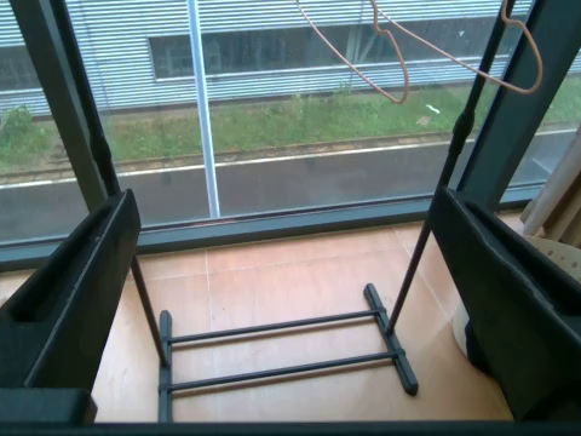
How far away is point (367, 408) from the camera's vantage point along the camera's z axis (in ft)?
3.80

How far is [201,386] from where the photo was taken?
3.776 feet

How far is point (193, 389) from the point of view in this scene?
114.5cm

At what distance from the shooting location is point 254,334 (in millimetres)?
1280
